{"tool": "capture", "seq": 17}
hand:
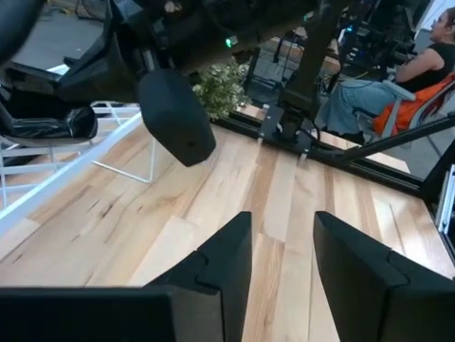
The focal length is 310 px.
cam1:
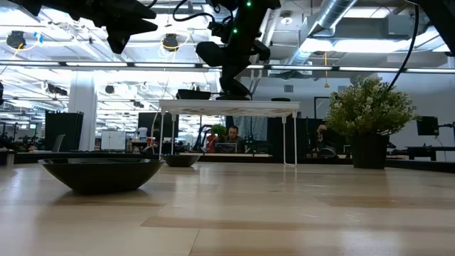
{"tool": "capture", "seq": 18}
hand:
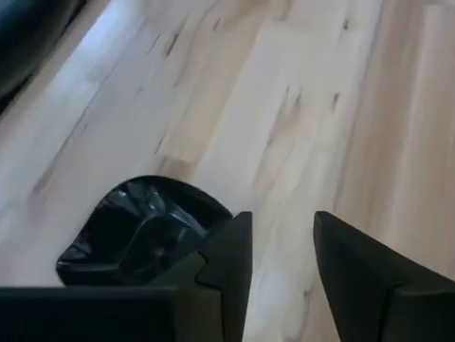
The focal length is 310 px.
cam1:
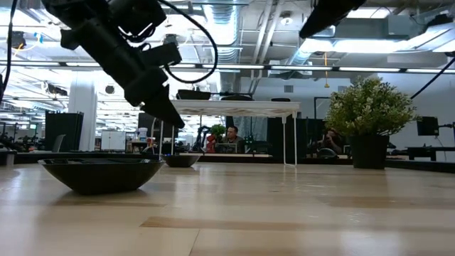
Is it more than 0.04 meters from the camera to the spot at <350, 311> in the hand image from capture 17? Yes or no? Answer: yes
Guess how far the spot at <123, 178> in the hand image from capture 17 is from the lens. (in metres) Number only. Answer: 0.515
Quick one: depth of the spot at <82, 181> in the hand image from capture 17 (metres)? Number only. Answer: 0.490
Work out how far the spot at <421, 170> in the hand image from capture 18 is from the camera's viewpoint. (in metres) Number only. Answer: 0.178
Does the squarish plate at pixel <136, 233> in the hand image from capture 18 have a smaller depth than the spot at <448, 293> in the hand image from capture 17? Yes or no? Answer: no
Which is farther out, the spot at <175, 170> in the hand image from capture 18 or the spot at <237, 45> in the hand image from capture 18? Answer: spot at <237, 45> in the hand image from capture 18
